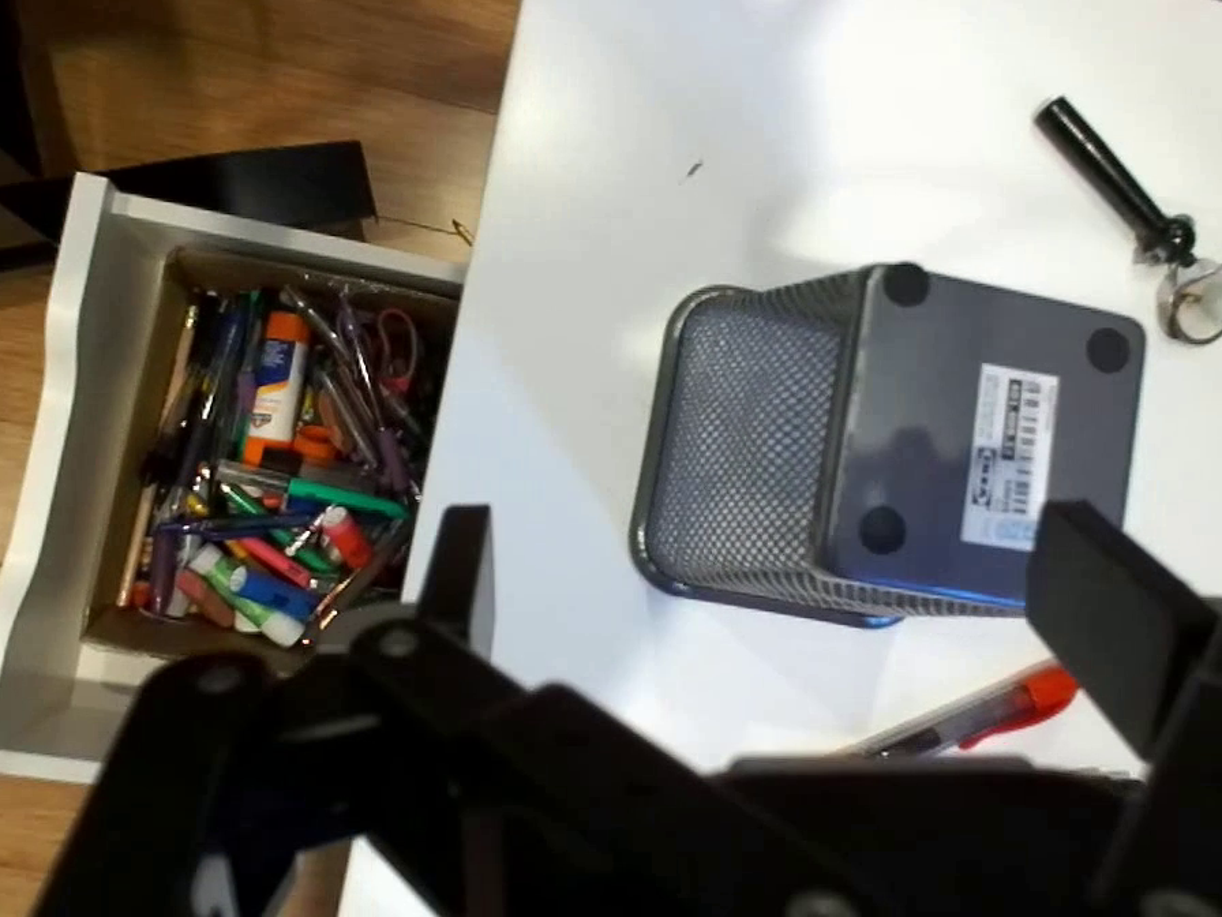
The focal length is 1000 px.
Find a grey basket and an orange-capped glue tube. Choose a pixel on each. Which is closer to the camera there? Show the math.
Grey basket: pixel (722, 530), depth ≈ 27.7 cm
Orange-capped glue tube: pixel (278, 380), depth ≈ 62.8 cm
Compare the depths: 27.7 < 62.8
Answer: grey basket
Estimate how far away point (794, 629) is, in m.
0.323
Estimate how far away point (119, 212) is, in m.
0.557
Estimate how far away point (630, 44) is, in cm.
32.6
